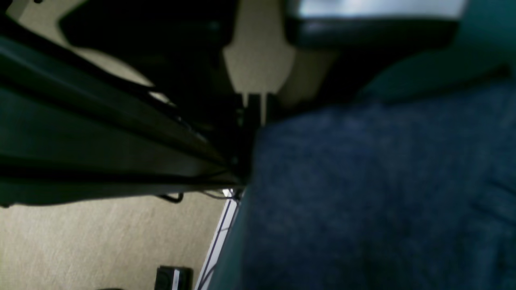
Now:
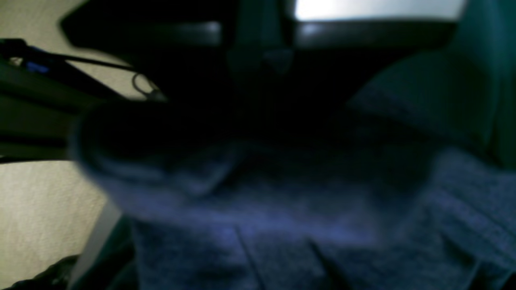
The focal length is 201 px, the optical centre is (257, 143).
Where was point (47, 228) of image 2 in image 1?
[75, 260]
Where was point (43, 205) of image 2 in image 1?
[72, 236]
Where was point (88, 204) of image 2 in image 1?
[119, 233]
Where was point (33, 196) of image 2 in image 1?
[62, 227]
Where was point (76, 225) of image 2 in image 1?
[106, 256]
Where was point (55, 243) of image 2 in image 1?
[82, 276]
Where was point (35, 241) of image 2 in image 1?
[62, 273]
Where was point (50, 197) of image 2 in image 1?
[81, 227]
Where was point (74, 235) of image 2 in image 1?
[103, 267]
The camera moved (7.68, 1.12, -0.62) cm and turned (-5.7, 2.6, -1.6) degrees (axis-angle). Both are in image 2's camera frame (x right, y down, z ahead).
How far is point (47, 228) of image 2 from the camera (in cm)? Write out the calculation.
Same point in image 1: (75, 260)
Lens distortion: too large to triangulate
Depth by eye ≈ 82.5 cm
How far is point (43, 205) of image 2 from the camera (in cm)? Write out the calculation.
Same point in image 1: (72, 236)
Lens distortion: too large to triangulate
Depth by eye ≈ 83.1 cm
